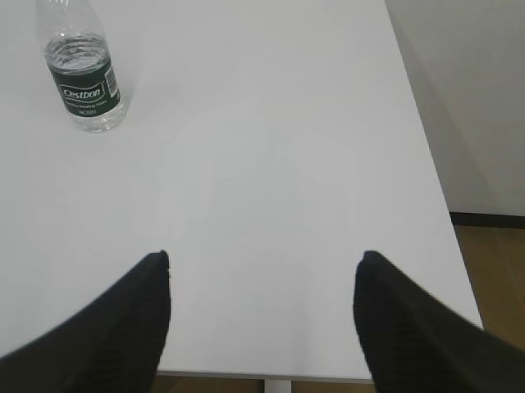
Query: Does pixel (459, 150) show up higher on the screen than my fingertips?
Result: yes
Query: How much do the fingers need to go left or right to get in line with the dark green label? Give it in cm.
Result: 16.2 to the left
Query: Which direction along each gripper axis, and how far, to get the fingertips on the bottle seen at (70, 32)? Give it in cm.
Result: 16.7 to the left; 4.5 up; 29.6 forward
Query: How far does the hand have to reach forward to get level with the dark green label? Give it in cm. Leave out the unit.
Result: 30.4
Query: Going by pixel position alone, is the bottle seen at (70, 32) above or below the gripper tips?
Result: above
